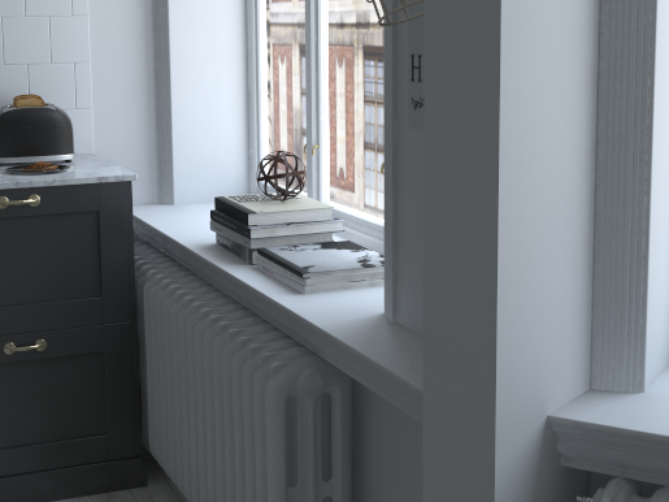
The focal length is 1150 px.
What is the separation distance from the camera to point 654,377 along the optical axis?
2179 mm

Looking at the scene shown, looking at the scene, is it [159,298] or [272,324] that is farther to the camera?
[159,298]

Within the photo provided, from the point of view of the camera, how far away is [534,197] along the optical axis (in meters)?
1.88

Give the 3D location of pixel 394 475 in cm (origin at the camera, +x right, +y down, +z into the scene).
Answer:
(13, 51, 268)

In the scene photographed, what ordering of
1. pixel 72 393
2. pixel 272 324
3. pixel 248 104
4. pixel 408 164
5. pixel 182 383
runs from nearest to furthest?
pixel 408 164, pixel 272 324, pixel 182 383, pixel 72 393, pixel 248 104

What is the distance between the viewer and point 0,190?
11.3 feet

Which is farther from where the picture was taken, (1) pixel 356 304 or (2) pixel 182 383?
(2) pixel 182 383

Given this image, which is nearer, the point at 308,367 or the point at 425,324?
the point at 425,324

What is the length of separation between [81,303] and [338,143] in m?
0.96

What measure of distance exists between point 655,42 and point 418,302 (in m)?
0.77

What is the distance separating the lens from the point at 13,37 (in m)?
3.95

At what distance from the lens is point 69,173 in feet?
11.9

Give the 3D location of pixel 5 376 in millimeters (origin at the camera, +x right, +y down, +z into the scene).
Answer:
(-1024, 391, 3552)

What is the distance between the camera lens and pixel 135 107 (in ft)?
13.7

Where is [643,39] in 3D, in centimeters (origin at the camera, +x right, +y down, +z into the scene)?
(53, -36, 200)

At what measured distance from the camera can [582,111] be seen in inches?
78.5

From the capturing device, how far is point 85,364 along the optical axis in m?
3.65

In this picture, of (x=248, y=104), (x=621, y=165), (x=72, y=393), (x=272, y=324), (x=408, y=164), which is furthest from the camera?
(x=248, y=104)

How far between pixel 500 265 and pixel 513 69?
0.99 feet

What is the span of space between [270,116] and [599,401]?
92.0 inches

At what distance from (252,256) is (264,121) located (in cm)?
116

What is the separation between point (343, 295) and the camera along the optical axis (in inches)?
112

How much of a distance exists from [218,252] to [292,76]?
0.87 m
